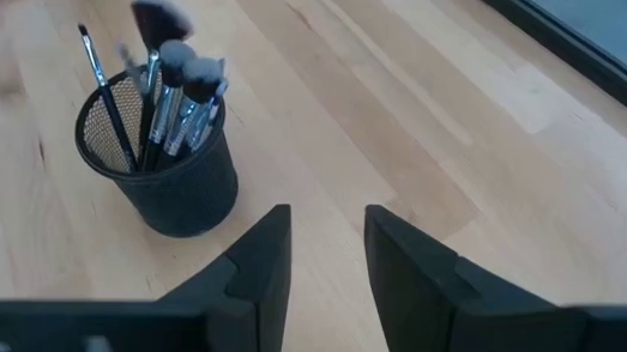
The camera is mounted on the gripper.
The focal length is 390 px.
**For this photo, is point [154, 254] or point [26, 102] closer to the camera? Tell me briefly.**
Point [154, 254].

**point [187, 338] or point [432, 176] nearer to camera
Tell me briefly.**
Should be point [187, 338].

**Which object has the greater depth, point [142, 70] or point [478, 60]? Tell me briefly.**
Farther: point [478, 60]

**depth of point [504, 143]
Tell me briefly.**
36.1 cm or so.

